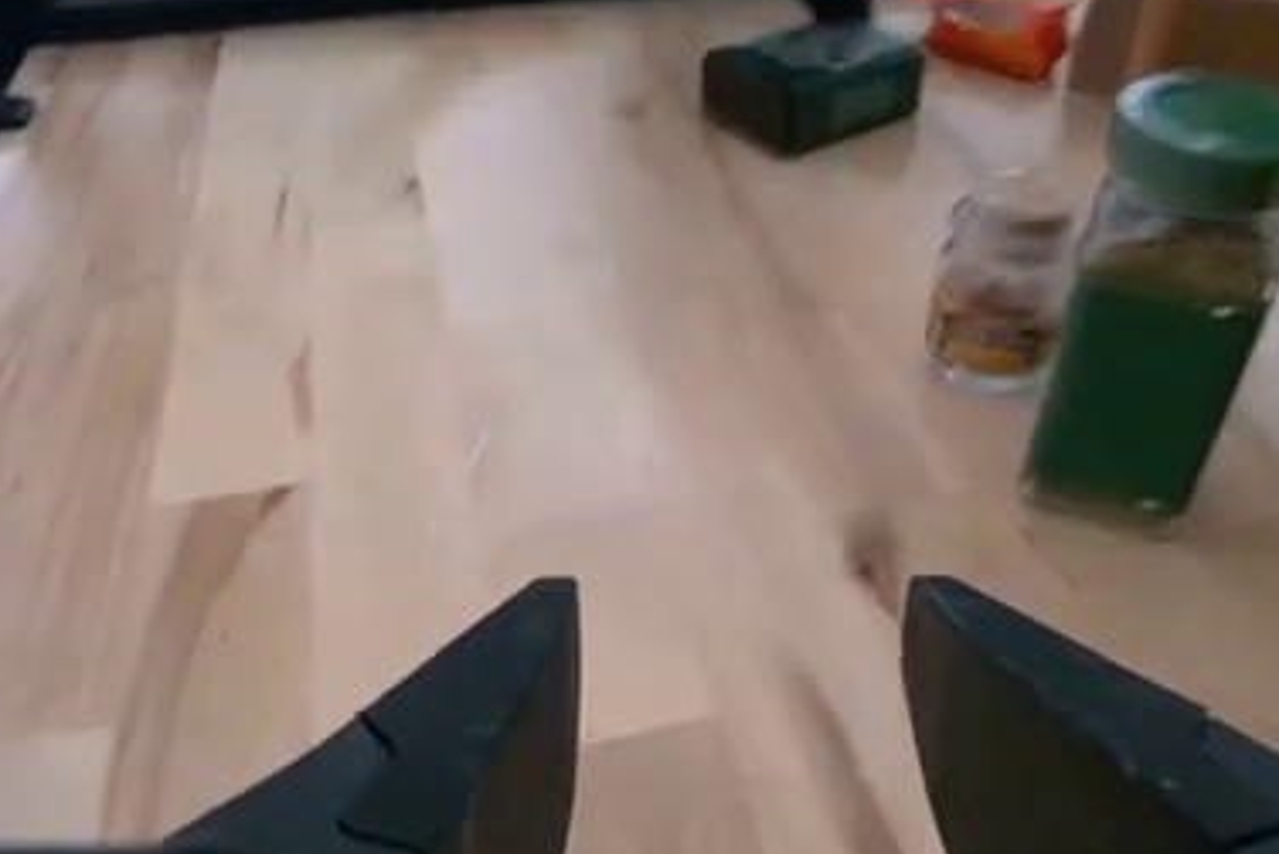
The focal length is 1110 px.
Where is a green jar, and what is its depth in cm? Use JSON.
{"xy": [1216, 144], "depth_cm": 23.1}
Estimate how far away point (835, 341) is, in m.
0.360
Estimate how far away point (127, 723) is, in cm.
24.7
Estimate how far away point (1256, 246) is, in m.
0.239
